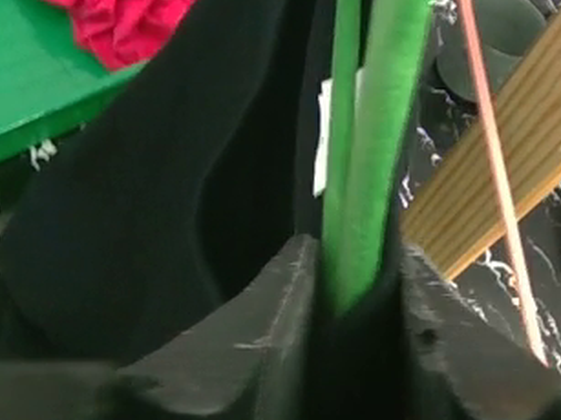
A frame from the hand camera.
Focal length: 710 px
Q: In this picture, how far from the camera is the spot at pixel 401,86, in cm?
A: Around 11.4 cm.
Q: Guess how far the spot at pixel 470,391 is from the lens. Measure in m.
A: Around 0.071 m.
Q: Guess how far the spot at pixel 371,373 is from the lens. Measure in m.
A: Around 0.120 m.
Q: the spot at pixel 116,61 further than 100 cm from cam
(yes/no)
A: No.
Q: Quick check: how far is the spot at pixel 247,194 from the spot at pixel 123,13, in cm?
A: Around 46.9 cm.
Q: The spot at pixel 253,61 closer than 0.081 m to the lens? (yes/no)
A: No.
